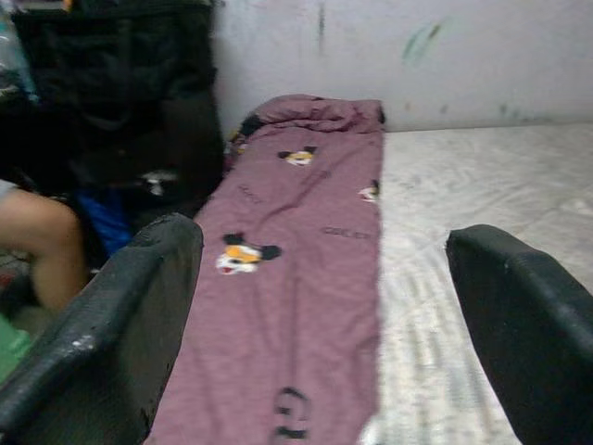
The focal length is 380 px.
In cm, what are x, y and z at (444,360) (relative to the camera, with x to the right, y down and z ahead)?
(20.1, 19.5, 51.9)

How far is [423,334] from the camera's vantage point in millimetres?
560

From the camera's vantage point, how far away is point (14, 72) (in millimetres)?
1152

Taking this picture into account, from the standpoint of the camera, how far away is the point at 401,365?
52.0cm

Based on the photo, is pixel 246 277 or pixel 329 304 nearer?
pixel 329 304

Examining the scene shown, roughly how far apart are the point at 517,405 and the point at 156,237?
0.08 m

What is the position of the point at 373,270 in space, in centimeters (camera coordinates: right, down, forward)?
(13.5, 9.2, 67.4)

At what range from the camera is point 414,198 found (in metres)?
0.90

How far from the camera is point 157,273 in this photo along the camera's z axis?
69 mm

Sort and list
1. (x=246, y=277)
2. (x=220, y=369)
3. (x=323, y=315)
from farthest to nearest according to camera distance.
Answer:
(x=246, y=277) → (x=323, y=315) → (x=220, y=369)

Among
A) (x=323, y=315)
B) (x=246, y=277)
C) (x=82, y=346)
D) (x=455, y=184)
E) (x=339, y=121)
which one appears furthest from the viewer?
(x=339, y=121)

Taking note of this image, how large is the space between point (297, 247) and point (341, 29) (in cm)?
81.6

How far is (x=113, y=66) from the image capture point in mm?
940

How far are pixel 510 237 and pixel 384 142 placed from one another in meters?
1.20

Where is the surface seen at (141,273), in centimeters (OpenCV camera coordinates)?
(-2.8, 1.0, 6.7)

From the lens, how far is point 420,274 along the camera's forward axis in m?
0.67

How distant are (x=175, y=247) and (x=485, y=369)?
0.243 ft

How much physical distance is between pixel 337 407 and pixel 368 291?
219 millimetres

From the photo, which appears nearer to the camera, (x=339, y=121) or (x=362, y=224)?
(x=362, y=224)

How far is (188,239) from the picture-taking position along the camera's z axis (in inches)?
3.48

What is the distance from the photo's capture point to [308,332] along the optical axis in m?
0.56

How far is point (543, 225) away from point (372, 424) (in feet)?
1.87

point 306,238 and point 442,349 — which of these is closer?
point 442,349
